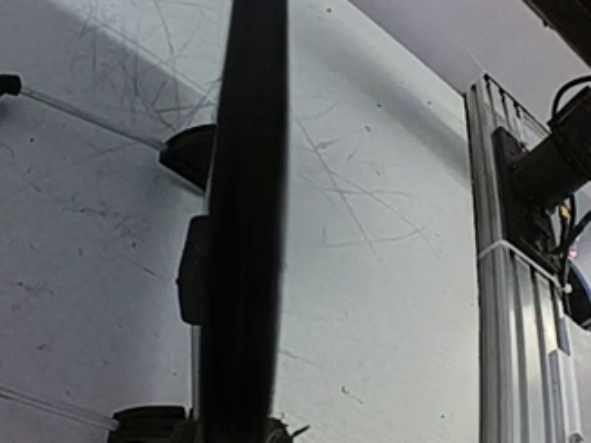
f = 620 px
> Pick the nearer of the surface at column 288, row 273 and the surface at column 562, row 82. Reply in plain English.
The nearer one is the surface at column 288, row 273.
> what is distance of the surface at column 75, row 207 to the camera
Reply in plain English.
I'd estimate 0.283 metres.
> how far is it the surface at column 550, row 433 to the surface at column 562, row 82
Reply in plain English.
Just about 0.489 metres.
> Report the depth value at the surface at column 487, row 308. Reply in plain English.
It's 0.465 metres away.
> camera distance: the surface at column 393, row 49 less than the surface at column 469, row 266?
no
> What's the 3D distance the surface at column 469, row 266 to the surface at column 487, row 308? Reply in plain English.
Looks like 0.041 metres.
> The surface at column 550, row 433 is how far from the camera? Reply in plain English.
It's 0.406 metres away.
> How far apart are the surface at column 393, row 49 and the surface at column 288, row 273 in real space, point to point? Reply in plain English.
Just about 0.400 metres.
